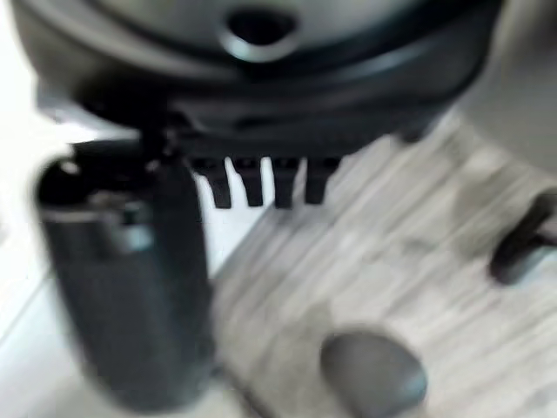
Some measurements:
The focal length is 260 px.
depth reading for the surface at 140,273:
70 mm
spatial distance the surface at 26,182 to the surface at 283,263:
560 mm
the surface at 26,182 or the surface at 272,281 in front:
the surface at 26,182
